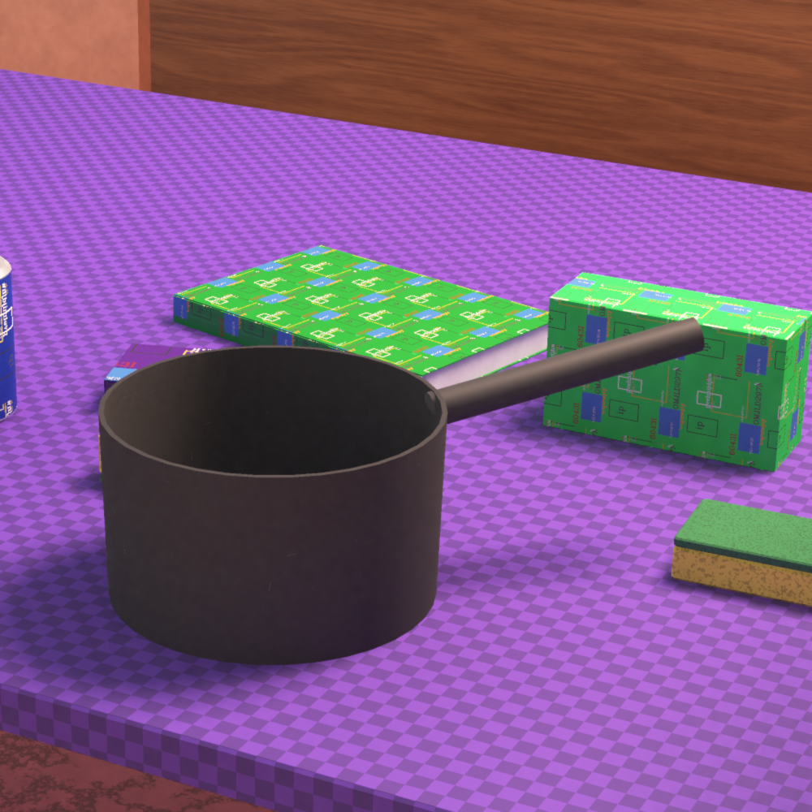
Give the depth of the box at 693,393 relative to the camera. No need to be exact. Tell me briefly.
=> 1.5 m, roughly.
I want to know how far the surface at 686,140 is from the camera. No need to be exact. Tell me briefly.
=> Maybe 4.1 m.
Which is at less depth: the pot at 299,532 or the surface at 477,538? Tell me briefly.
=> Closer: the pot at 299,532
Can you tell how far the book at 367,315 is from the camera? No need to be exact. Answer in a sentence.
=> The depth is 1.7 m.
